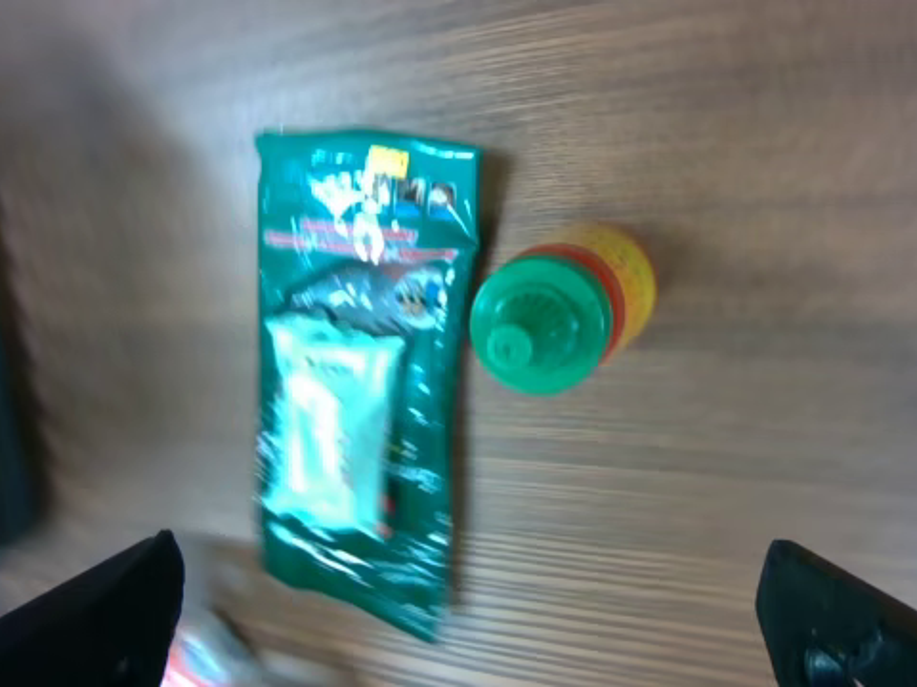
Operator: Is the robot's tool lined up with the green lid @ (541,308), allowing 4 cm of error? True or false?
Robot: True
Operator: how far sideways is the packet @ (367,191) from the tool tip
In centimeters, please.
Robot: Roughly 5.6 cm left.
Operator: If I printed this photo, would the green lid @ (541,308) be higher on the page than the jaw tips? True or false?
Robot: True.
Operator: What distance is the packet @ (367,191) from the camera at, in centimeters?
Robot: Somewhere near 32.9 cm.
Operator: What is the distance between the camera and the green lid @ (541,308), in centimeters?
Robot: Its depth is about 17.2 cm.
